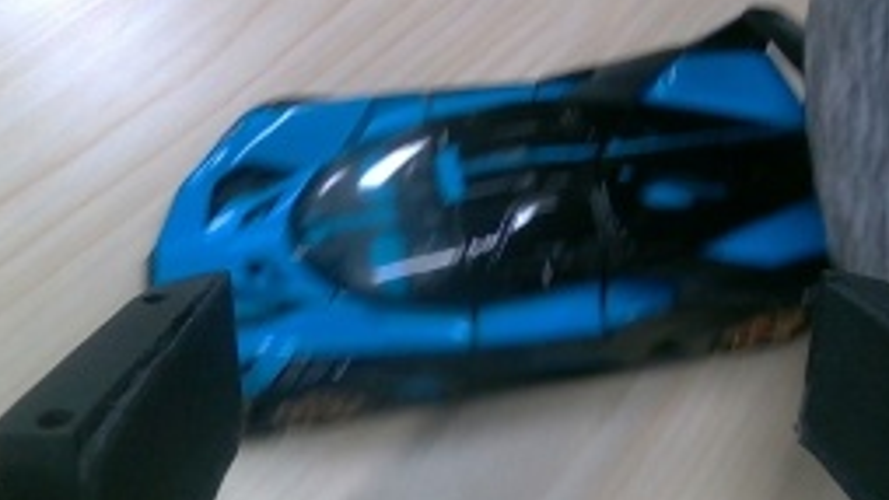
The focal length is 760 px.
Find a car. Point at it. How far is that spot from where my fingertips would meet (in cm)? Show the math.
Where the fingertips would meet: pixel (513, 316), depth ≈ 11.4 cm
Car: pixel (481, 239), depth ≈ 14.5 cm
Forward = object depth - fingertip depth = 14.5 - 11.4 = 3.1 cm
Right of the fingertips ≈ -0.3 cm
Down from the fingertips ≈ -1.3 cm
Straight-line distance = sqrt(forward^2 + right^2 + down^2) = sqrt(3.1^2 + (-0.3)^2 + (-1.3)^2) = 3.4 cm
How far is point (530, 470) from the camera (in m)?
0.151
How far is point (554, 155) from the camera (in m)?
0.150
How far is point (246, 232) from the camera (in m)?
0.151
